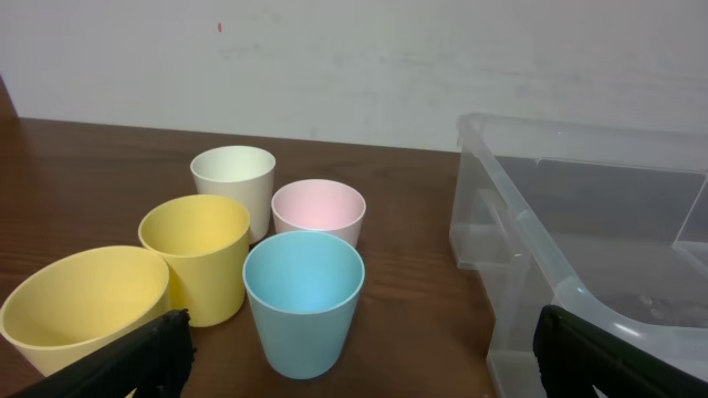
my fingertips and the pink cup @ (318,205), less than 400 mm apart? True or false? True.
Would a 200 mm advance of the TCP along its approach vector fall short of the container @ (579,228)? True or false? True.
What distance lies between the yellow cup @ (193,230) and the tips of the gripper? 260 mm.
What's the remaining forward stroke to the blue cup @ (303,266)? 156 mm.
The container @ (579,228), left or right of the fingertips, and how much? Right by 259 mm.
